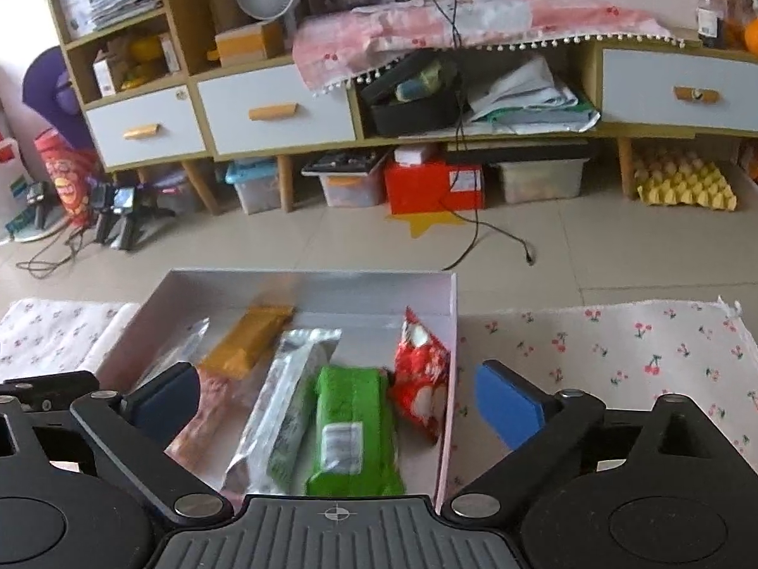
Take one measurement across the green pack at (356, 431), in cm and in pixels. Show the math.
Actual size: about 4.4 cm
Edge pixels: (316, 431), (395, 431)
Size in the image = 395 - 316 = 79 px
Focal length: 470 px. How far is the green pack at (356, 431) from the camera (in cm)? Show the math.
Distance = focal length * actual size / size in the image = 470 * 4.4 / 79 = 26.2 cm
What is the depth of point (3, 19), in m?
1.325
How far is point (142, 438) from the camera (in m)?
0.072
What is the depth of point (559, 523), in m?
0.049
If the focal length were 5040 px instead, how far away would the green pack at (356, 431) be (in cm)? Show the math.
Distance = focal length * actual size / size in the image = 5040 * 4.4 / 79 = 280.7 cm
